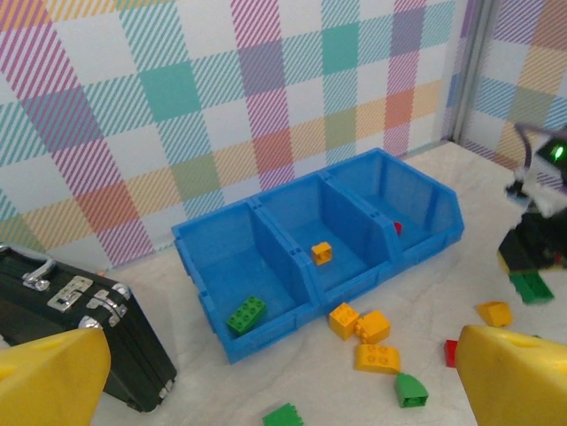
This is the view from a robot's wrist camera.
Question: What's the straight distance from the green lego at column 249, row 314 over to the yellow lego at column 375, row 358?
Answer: 7.9 inches

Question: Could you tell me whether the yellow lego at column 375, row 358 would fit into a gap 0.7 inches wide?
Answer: no

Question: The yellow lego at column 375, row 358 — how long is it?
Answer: 2.3 inches

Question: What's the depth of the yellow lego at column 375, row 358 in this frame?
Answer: 18.9 inches

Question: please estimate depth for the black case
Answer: 14.4 inches

